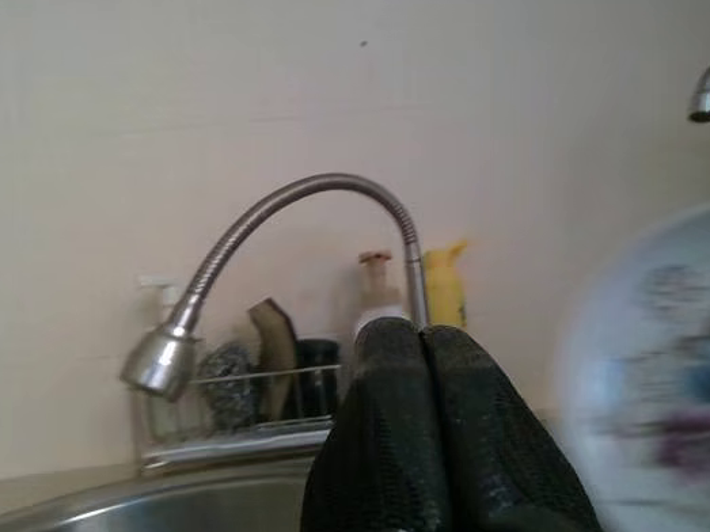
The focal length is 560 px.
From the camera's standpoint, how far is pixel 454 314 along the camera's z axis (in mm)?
557

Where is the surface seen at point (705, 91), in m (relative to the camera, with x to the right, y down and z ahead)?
(0.311, -0.155, 0.476)

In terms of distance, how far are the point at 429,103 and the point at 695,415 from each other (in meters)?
0.48

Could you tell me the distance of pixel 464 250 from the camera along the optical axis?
1.981 ft

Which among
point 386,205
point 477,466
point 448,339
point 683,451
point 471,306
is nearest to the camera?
point 477,466

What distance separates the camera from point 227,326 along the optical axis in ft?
1.94

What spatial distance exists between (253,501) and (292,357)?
0.430 ft

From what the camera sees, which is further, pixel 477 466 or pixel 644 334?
pixel 644 334

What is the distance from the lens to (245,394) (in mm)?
530

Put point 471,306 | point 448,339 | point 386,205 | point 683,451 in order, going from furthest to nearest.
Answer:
point 471,306 → point 386,205 → point 683,451 → point 448,339

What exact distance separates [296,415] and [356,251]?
18.6 cm

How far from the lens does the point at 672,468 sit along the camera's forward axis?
0.742 feet

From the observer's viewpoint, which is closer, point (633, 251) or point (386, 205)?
point (633, 251)

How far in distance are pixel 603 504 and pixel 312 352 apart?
1.173 ft

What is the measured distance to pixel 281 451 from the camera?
0.52 metres

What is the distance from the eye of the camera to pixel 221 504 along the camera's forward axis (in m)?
0.48

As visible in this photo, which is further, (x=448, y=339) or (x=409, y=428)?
(x=448, y=339)

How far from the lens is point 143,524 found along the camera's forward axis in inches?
18.47

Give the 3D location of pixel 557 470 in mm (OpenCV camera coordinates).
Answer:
(23, 23, 61)

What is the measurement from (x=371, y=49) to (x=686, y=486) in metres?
0.55

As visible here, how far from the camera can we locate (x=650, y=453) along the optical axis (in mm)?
230

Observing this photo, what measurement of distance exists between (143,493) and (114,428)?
0.406ft

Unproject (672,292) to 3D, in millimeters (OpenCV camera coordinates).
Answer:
(144, 12, 242)
